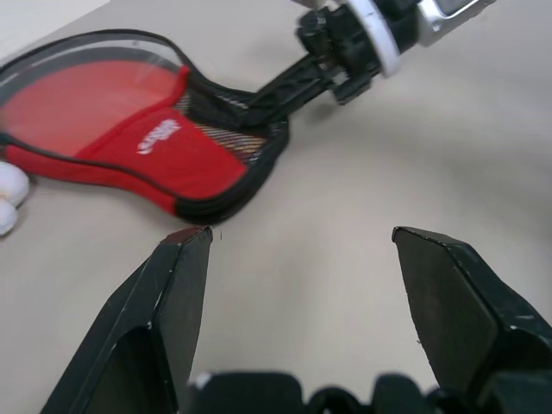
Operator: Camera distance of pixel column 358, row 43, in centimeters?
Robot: About 22 centimeters from the camera.
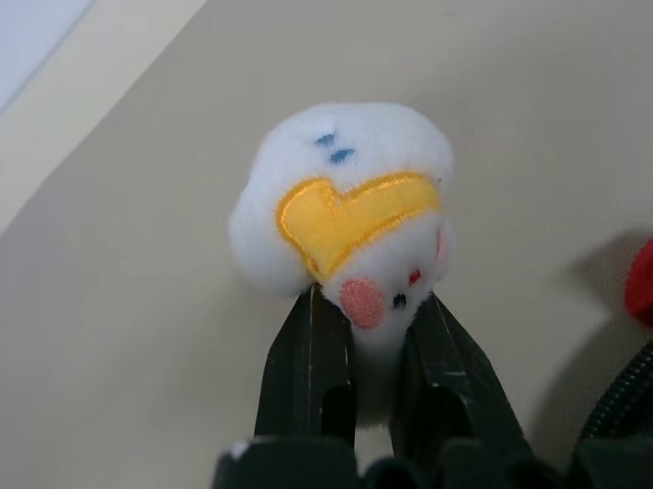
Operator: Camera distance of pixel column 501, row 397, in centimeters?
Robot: About 6 centimeters from the camera.
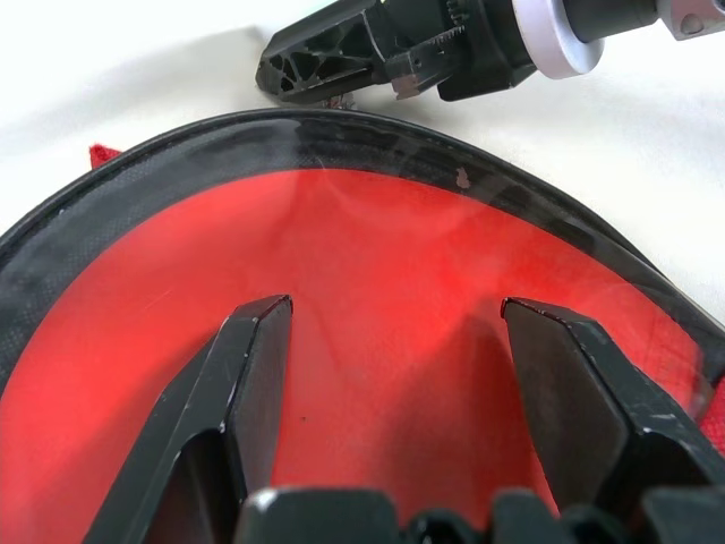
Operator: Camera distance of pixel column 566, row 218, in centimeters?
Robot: About 13 centimeters from the camera.
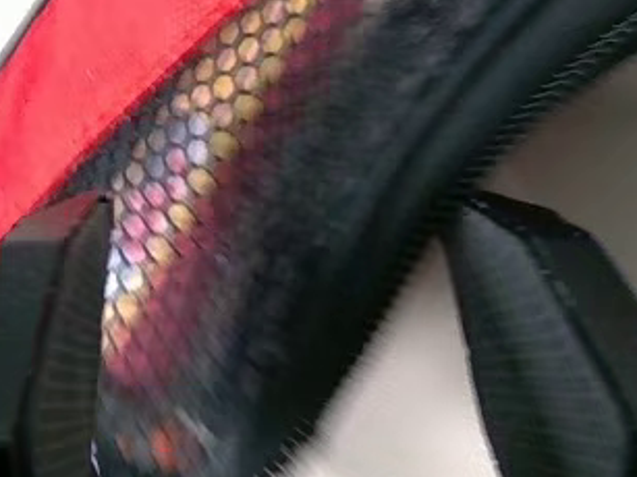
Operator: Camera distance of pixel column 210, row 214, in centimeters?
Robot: About 13 centimeters from the camera.
